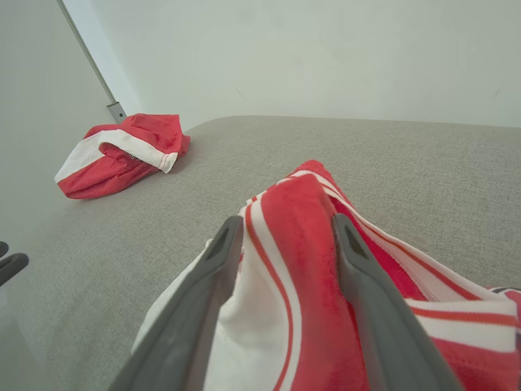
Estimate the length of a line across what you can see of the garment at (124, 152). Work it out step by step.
Real size ~ 19.7 cm
Endpoints: (55, 176), (182, 133)
Size in pixels = sqrt((182 - 55)**2 + (176 - 133)**2) = 134 px
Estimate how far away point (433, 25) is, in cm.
42.7
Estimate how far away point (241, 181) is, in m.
0.311
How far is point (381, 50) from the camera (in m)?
0.490
